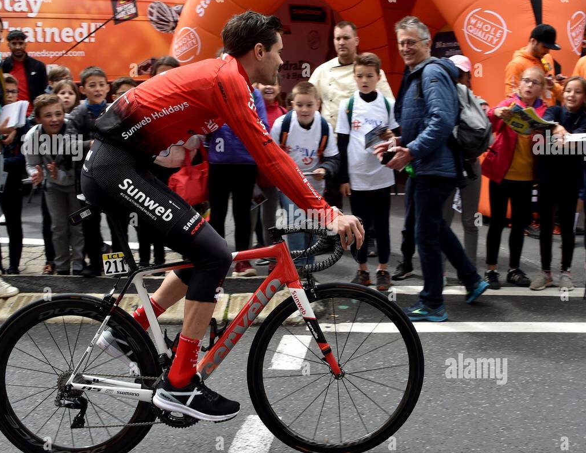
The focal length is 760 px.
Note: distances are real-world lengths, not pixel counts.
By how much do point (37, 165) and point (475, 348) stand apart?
154 inches

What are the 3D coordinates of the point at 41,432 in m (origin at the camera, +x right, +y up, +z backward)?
(-1.13, -0.93, -3.38)

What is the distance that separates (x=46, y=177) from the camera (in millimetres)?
6522

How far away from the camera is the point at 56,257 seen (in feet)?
21.7

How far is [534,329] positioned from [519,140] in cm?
185

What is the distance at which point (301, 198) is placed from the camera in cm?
309

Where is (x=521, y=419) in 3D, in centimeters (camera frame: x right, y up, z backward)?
(115, -97, -375)

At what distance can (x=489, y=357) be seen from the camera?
465 centimetres

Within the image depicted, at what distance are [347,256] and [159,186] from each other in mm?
4494

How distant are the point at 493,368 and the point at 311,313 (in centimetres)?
161

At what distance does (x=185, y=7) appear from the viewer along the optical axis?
36.6 ft

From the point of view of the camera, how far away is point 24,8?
1276cm

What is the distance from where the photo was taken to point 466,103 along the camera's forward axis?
5504 millimetres

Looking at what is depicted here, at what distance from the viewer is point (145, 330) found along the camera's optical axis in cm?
335

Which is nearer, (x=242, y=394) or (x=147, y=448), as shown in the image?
(x=147, y=448)

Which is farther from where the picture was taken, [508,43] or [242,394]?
[508,43]

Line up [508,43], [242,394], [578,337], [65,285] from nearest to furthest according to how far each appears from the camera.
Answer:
1. [242,394]
2. [578,337]
3. [65,285]
4. [508,43]

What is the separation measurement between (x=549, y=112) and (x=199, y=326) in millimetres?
4200

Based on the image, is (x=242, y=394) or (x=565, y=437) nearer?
(x=565, y=437)

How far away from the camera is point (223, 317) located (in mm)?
5007

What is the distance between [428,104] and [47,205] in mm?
3441

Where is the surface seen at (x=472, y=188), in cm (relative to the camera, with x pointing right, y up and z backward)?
(158, 34, -663)

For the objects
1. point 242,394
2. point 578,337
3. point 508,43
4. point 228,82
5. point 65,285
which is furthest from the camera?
point 508,43
